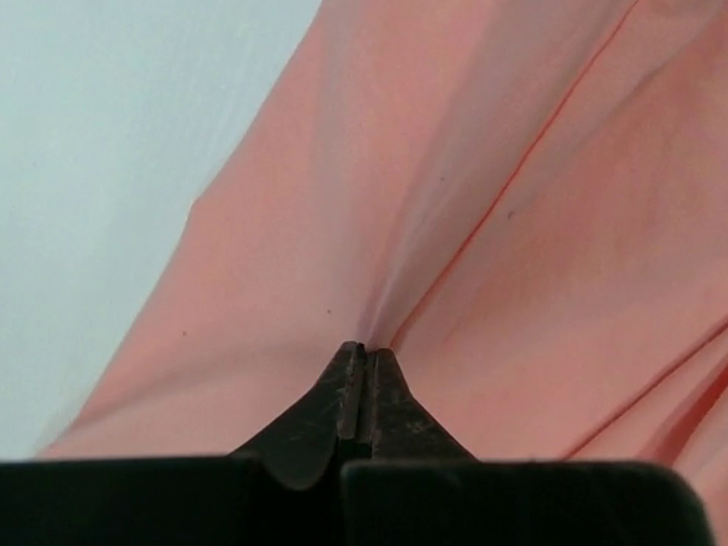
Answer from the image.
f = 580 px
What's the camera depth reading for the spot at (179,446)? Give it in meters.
0.265
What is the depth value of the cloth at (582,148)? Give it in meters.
0.173
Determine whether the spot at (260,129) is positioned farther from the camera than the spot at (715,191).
yes
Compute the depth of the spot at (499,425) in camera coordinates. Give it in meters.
0.215
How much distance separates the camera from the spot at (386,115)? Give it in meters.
0.184
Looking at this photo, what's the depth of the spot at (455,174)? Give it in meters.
0.180
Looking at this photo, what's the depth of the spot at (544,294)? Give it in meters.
0.191
